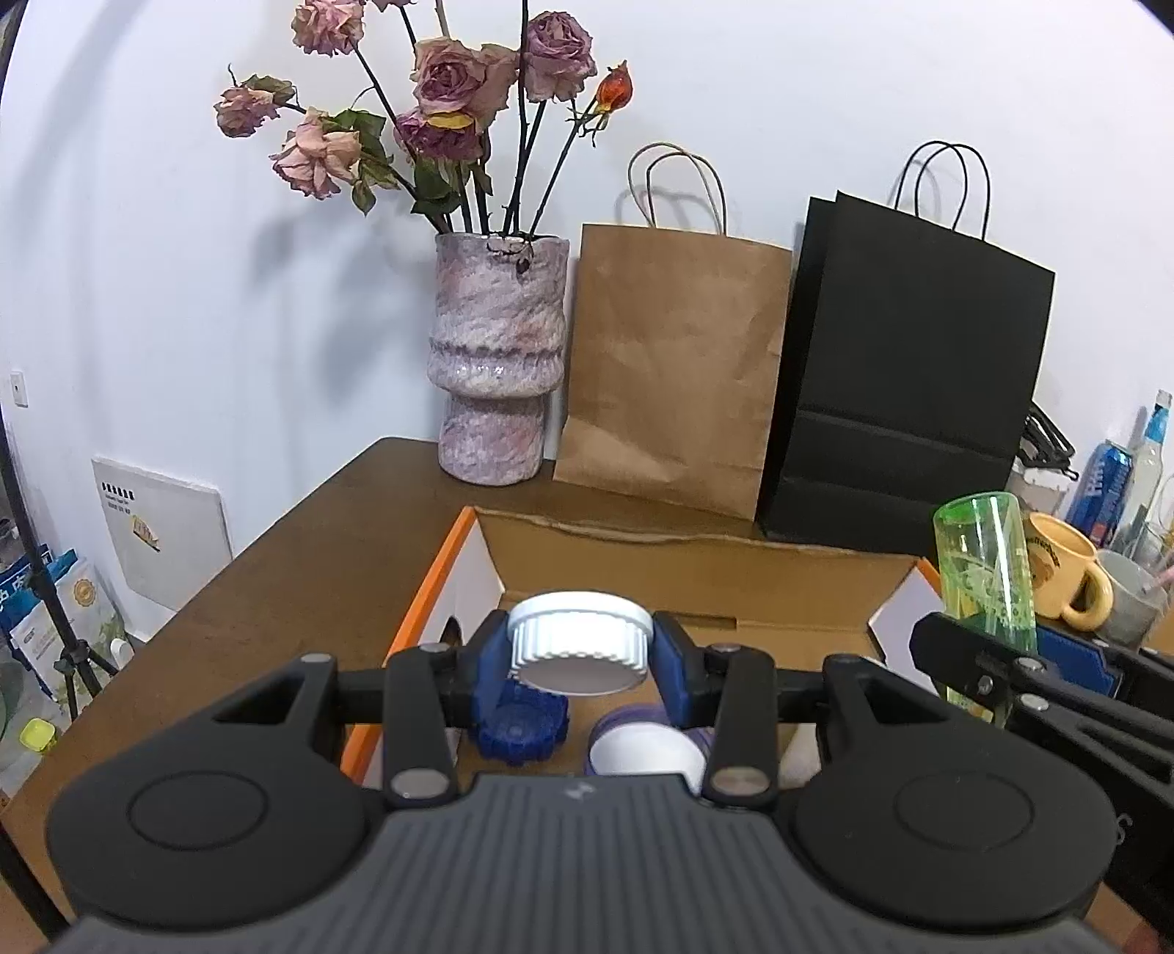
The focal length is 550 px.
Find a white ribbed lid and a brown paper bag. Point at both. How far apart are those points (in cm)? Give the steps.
White ribbed lid: pixel (578, 649), depth ≈ 12.9 cm
Brown paper bag: pixel (674, 368), depth ≈ 51.5 cm
Offset across the image ≈ 17.8 cm
Depth offset = 51.5 - 12.9 = 38.6 cm
Total distance = √(offset across the image² + depth offset²) = √(17.8² + 38.6²) = 42.5 cm
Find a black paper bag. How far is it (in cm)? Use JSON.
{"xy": [911, 368], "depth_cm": 43.2}
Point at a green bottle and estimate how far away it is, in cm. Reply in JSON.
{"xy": [987, 579], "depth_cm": 13.0}
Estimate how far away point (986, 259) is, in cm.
37.5
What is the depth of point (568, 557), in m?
0.37
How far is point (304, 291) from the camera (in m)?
0.61
